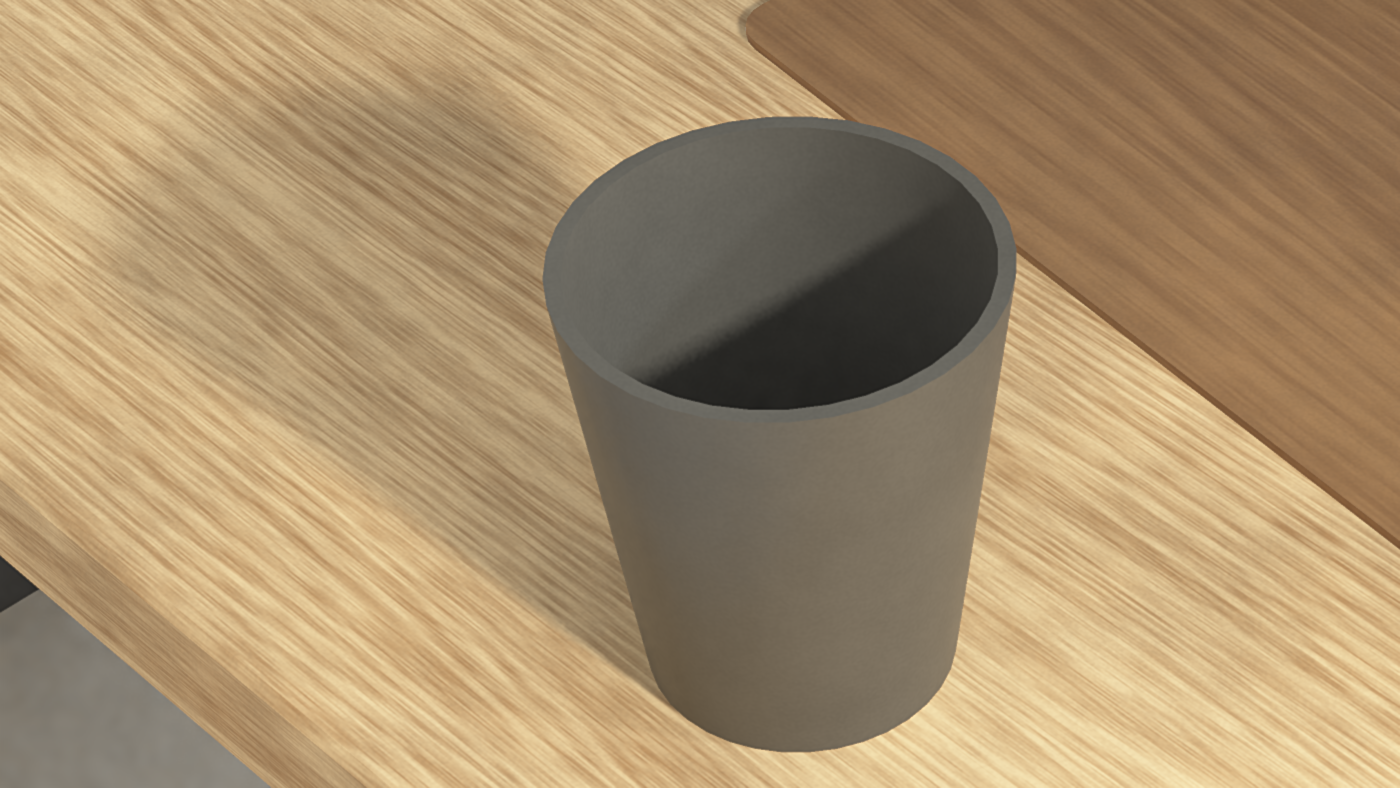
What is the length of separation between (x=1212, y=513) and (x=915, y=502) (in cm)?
9.8

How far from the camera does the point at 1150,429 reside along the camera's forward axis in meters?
0.866

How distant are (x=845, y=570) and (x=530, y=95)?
207mm

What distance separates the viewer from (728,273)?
81.3cm

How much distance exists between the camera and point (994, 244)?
30.49 inches

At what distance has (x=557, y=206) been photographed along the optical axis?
924 mm

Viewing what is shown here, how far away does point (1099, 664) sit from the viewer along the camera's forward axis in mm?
821

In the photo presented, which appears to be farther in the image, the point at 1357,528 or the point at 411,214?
the point at 411,214

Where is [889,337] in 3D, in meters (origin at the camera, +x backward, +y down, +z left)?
(-0.816, -0.010, -0.033)

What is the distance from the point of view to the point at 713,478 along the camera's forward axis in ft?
2.481

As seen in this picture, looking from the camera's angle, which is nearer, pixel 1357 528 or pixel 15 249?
pixel 1357 528

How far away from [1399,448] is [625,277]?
0.153 m

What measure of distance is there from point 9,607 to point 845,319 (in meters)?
1.452

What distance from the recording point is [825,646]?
0.788 metres

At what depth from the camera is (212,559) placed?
85.4 centimetres

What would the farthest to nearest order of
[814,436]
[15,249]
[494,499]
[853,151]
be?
1. [15,249]
2. [494,499]
3. [853,151]
4. [814,436]

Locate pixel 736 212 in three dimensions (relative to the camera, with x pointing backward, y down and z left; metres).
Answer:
(-0.807, -0.031, -0.006)

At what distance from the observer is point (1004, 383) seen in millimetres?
878

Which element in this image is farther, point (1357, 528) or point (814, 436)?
point (1357, 528)

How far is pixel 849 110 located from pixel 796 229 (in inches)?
5.20

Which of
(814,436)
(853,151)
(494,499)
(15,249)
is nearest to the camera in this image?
(814,436)

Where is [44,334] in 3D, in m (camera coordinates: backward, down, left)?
(-0.904, -0.011, 0.126)

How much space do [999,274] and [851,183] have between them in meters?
0.045
